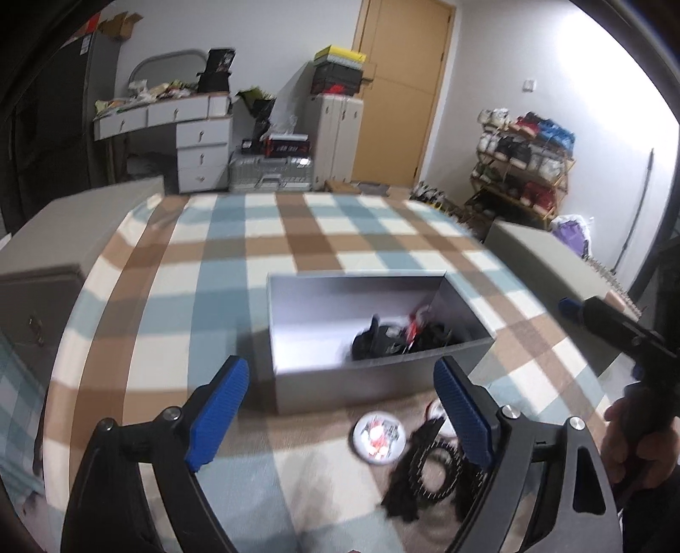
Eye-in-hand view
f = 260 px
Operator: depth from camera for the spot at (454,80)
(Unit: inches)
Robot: 65.0 in
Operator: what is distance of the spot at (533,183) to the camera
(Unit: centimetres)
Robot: 110.3 cm
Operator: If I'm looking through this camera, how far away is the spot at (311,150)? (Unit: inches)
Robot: 59.5 in
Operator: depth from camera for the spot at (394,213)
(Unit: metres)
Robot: 0.551 m
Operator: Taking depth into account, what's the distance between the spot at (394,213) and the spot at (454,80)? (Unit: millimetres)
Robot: 2287 mm
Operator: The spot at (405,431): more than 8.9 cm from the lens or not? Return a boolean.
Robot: true
